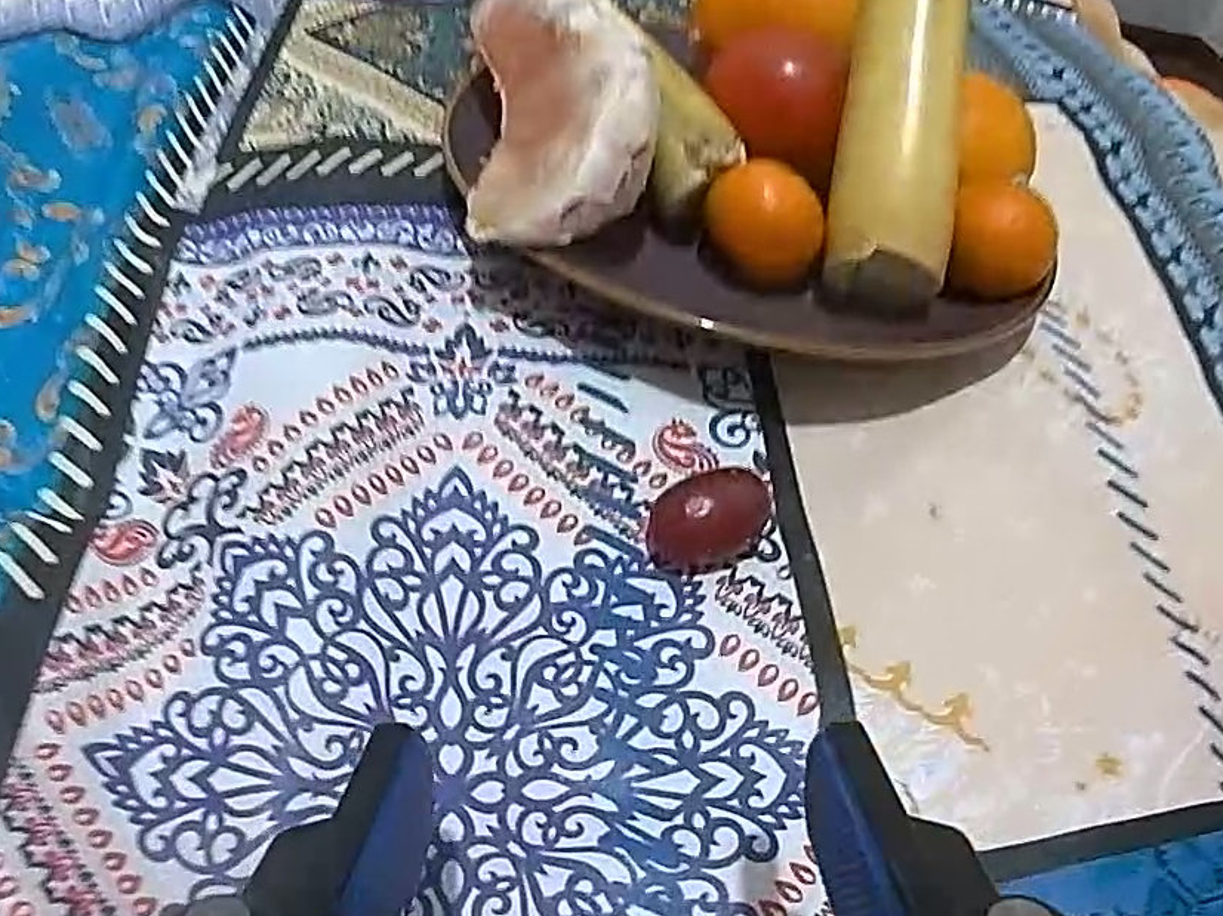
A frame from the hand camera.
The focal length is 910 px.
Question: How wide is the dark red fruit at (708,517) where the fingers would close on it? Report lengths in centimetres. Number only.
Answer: 2.8

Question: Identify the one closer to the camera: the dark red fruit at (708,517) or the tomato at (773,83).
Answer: dark red fruit

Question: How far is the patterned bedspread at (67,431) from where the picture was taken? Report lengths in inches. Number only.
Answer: 7.7

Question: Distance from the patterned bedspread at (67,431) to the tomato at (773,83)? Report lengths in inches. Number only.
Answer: 8.3

